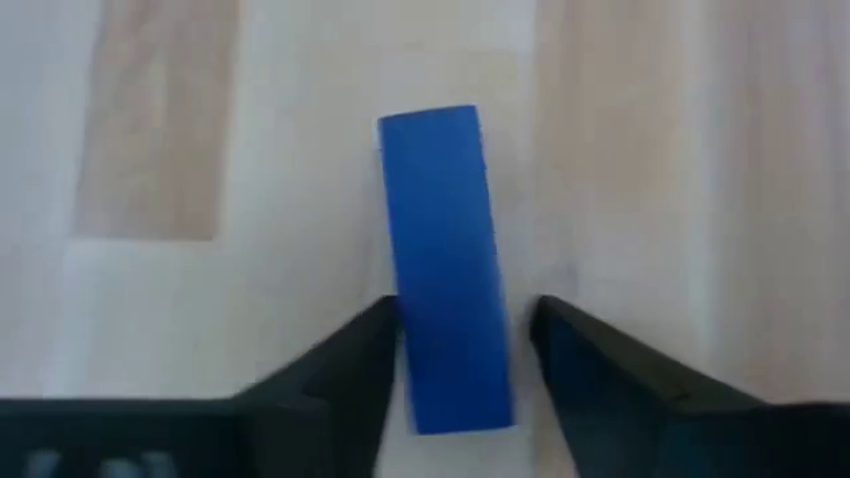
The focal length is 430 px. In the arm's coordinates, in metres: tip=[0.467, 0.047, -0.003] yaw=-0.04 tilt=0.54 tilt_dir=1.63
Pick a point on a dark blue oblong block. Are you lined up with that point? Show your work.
Dark blue oblong block: pixel (445, 266)
Where the gripper would land: (467, 313)
Error right in the picture ≈ -0.005 m
Error up in the picture ≈ 0.010 m
Picture right, in the arm's axes = (cos(yaw), sin(yaw)) = (cos(-0.04), sin(-0.04)) = (0.999, -0.040)
Picture up, in the arm's axes = (-sin(yaw), cos(yaw)) = (0.040, 0.999)
Move = error right * picture right + error up * picture up = -0.005 * (0.999, -0.040) + 0.010 * (0.040, 0.999) = (-0.005, 0.010) m
New position = tip + move = (0.467, 0.047) + (-0.005, 0.010) = (0.462, 0.057) m
Distance to move = sqrt((-0.005)^2 + 0.010^2) = 0.011 m
Lined up (within 0.02 m)? 0.011 < 0.02, so yes
